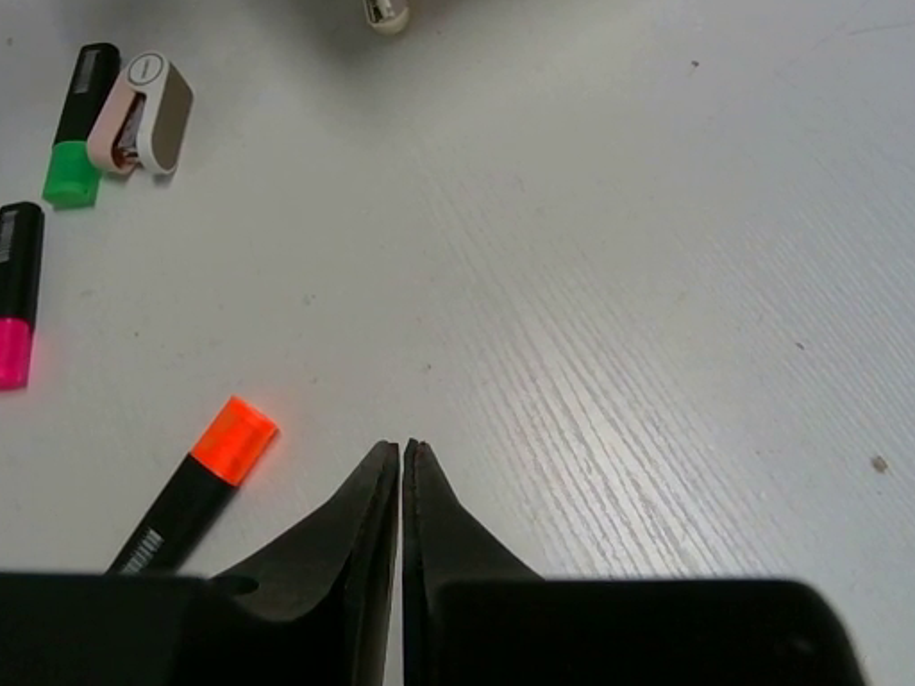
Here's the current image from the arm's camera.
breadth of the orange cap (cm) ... 2.5
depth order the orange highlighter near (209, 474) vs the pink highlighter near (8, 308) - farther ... pink highlighter
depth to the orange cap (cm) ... 31.0
